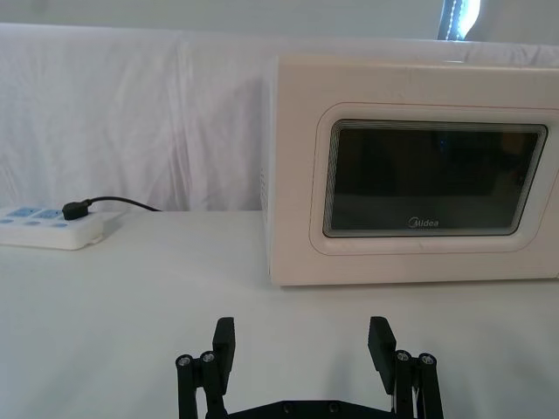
Give me the range from the camera to the spot at x=91, y=182. (Unit: inches) Number only.
25
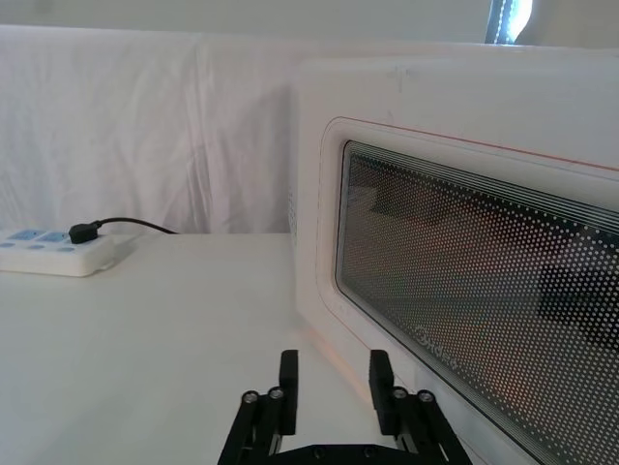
Give me the range from the camera to the spot at x=346, y=434. (Unit: inches) Number only.
11
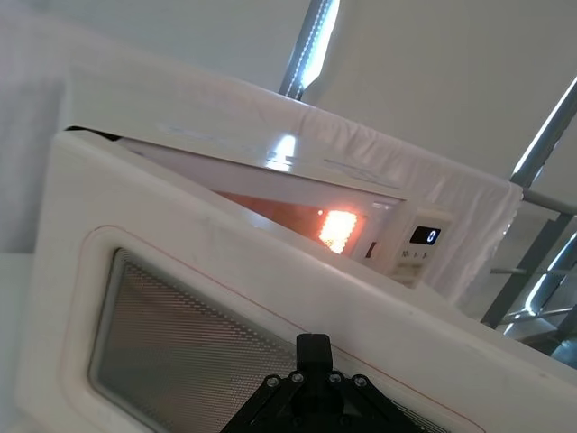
Give me the range from the camera to the spot at x=475, y=217. (Unit: inches) Number only.
46
